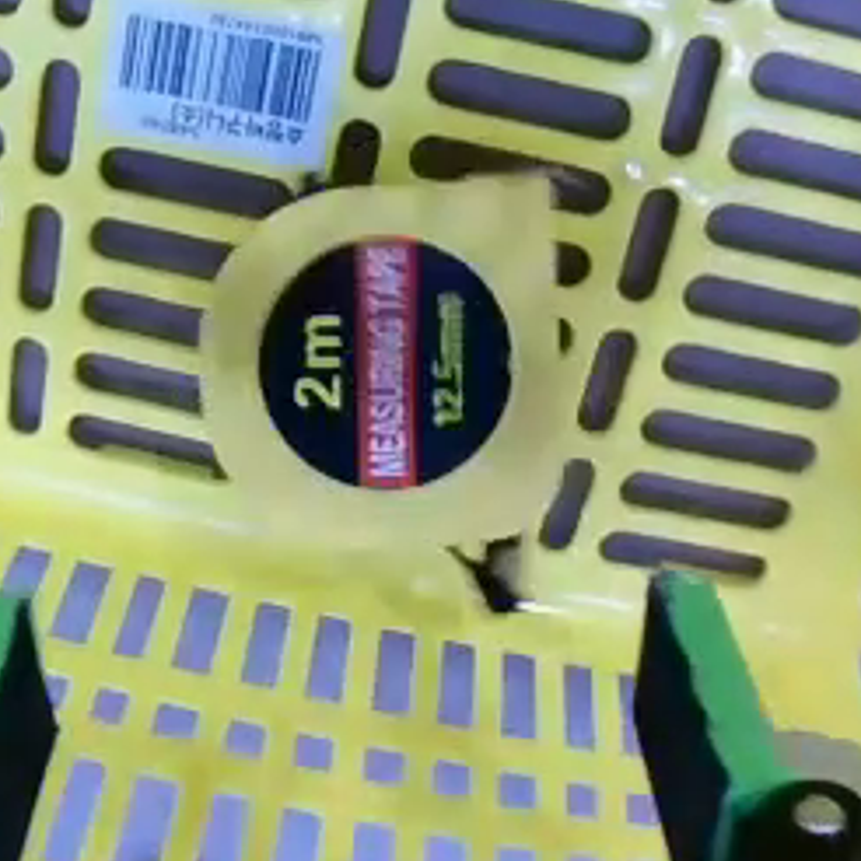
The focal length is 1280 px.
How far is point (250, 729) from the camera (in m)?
0.21
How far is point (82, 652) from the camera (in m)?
0.22
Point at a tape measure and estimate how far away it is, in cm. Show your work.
Position in the image: (386, 358)
Edge pixels: (205, 381), (554, 354)
Apparent size = sqrt((554 - 205)^2 + (381 - 354)^2) = 350 px
Real size: about 5.8 cm
Distance = focal length * real size / apparent size = 1280 * 5.8 / 350 = 21.2 cm
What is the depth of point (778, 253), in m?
0.22
